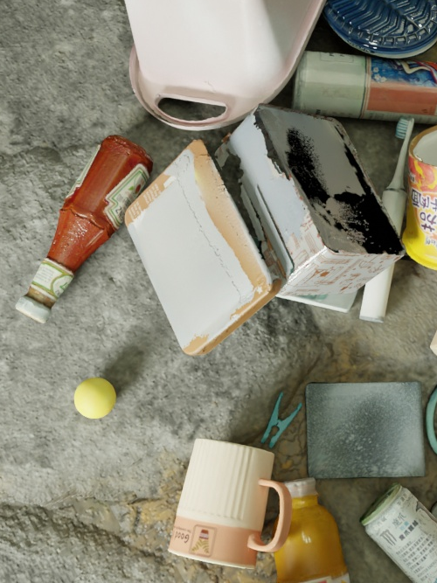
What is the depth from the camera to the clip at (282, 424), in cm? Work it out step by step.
Edge pixels: (298, 404), (272, 448)
True size parallel to the image plane ≈ 5.2 cm
Size in the image = √((298 - 272)² + (448 - 404)²) = 51 px
Focal length ≈ 800 px
Depth = focal length · true size / size in the image = 800 · 5.2 / 51 = 81.6 cm
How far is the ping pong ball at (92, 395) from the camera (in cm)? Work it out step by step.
Edge pixels: (73, 398), (116, 398)
True size parallel to the image plane ≈ 4.3 cm
Size in the image = 116 - 73 = 43 px
Depth = focal length · true size / size in the image = 800 · 4.3 / 43 = 80.0 cm
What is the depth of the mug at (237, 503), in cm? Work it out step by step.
Edge pixels: (248, 445), (222, 565)
True size parallel to the image plane ≈ 11.4 cm
Size in the image = √((248 - 222)² + (565 - 445)²) = 123 px
Depth = focal length · true size / size in the image = 800 · 11.4 / 123 = 74.1 cm
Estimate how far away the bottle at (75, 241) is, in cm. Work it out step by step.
Edge pixels: (135, 144), (26, 316)
True size parallel to the image plane ≈ 21.0 cm
Size in the image = √((135 - 26)² + (316 - 144)²) = 204 px
Depth = focal length · true size / size in the image = 800 · 21.0 / 204 = 82.4 cm
